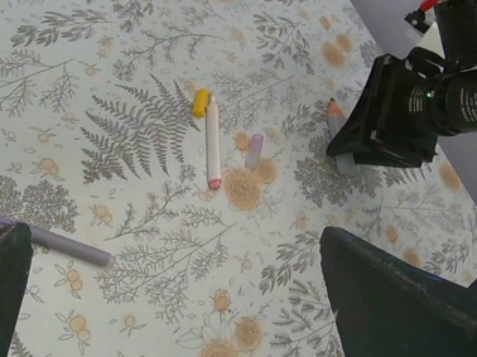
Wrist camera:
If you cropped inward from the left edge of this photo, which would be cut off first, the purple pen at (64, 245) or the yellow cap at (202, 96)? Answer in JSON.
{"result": "the purple pen"}
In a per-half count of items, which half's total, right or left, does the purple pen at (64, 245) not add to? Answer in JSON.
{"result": "right"}
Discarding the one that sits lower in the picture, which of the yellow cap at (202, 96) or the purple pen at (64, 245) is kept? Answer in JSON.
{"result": "the yellow cap"}
